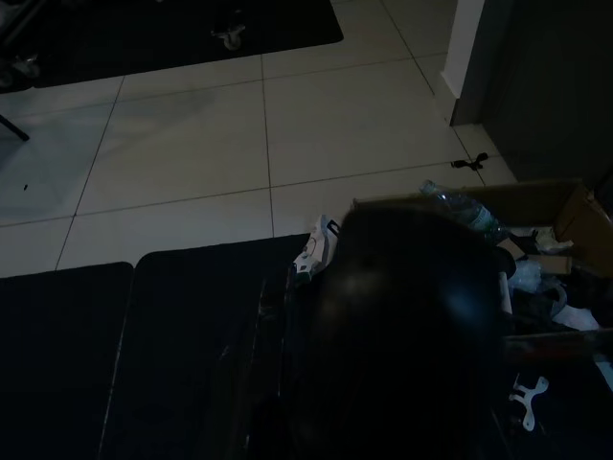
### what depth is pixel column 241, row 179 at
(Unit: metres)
0.947 metres.

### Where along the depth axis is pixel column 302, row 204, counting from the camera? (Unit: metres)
0.878 metres.

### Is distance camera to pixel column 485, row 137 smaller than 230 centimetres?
Yep.

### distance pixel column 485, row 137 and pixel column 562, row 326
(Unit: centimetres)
56.1 centimetres.

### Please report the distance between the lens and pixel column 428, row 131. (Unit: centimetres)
99.1 centimetres.

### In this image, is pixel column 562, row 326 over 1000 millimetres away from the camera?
Nope.

